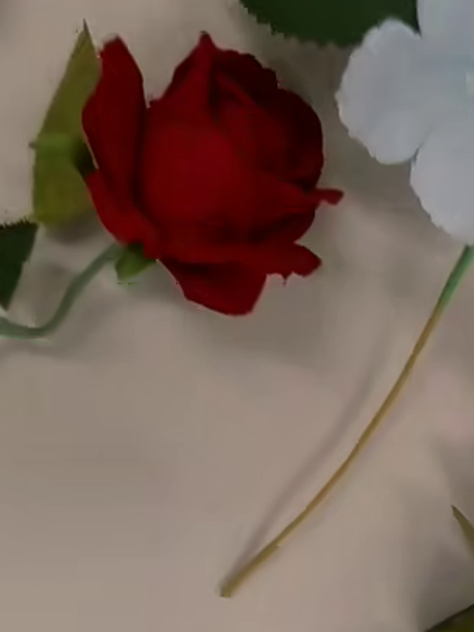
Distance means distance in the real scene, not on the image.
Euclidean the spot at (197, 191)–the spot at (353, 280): 0.08m
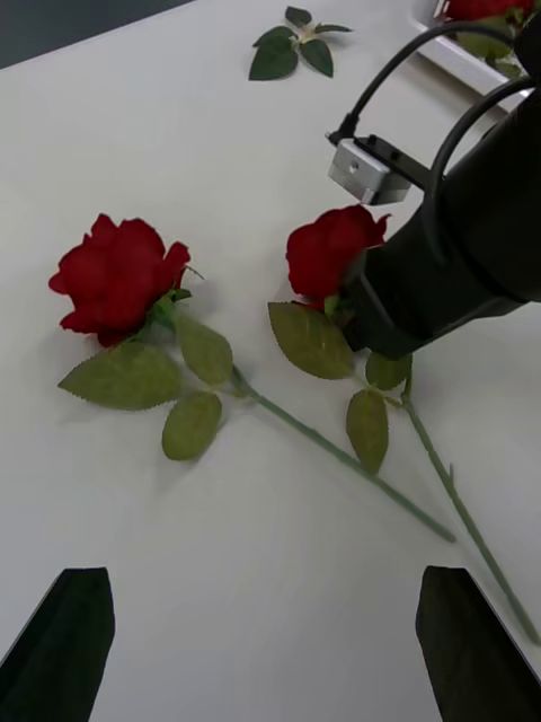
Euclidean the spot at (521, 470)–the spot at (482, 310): 0.16m
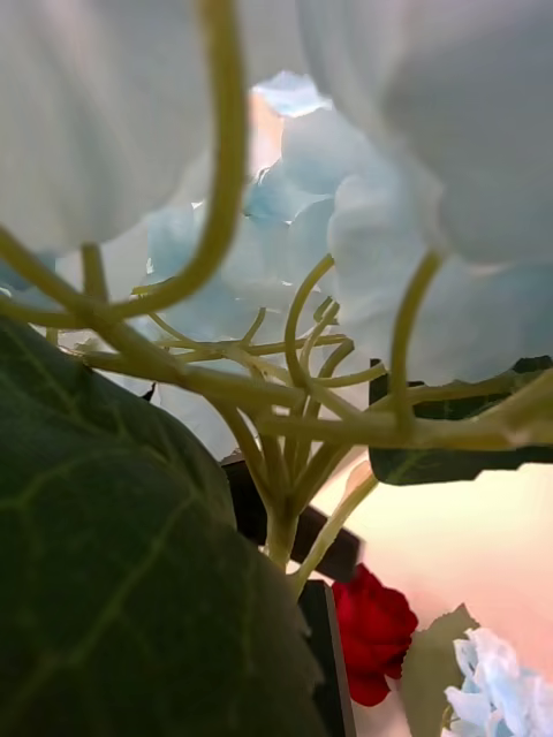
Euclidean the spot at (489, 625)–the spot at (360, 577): 0.10m
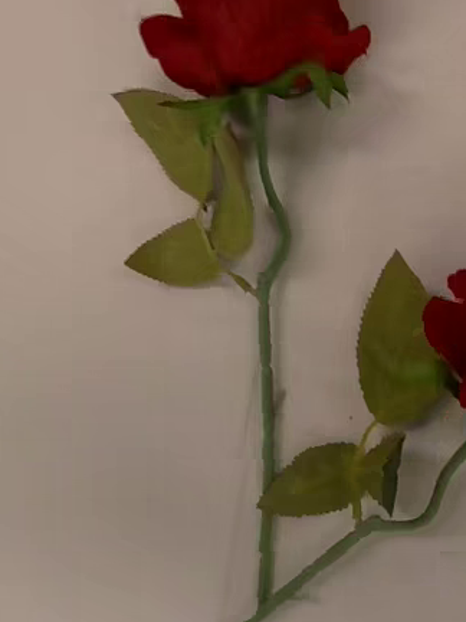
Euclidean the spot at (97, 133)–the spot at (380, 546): 0.26m
